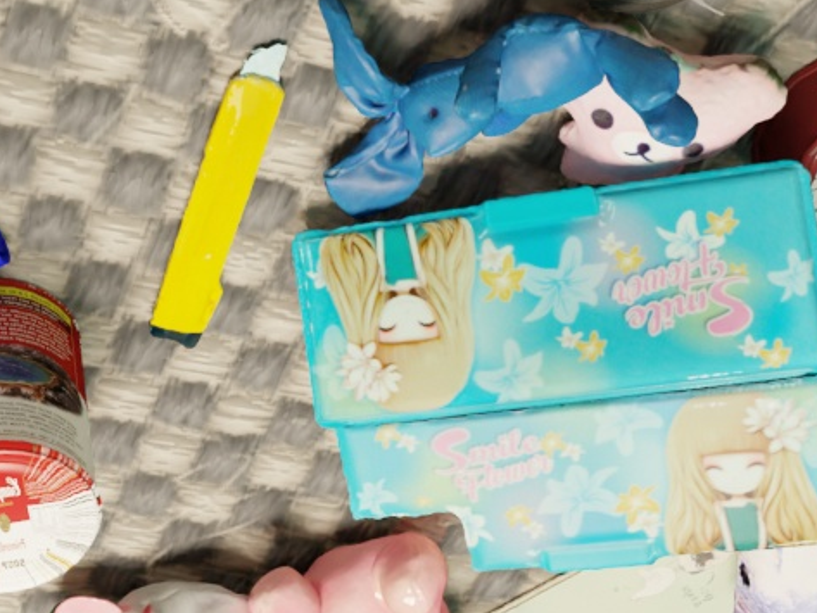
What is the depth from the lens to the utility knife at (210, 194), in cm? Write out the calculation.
Opposite edges: (269, 42), (173, 340)
Physical size across the view: about 14.2 cm
Size in pixels = sqrt((269 - 173)^2 + (340 - 42)^2) = 313 px
Focal length: about 1580 px
Depth = focal length * physical size / size in pixels = 1580 * 14.2 / 313 = 71.7 cm
